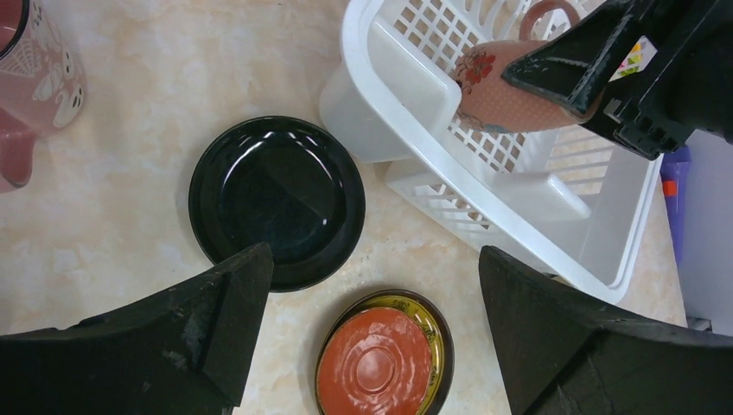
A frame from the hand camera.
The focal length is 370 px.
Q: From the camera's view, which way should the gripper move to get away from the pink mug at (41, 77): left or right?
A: right
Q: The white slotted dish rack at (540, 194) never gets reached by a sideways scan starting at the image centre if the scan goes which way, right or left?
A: left
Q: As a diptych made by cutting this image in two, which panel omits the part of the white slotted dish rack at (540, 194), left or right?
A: left
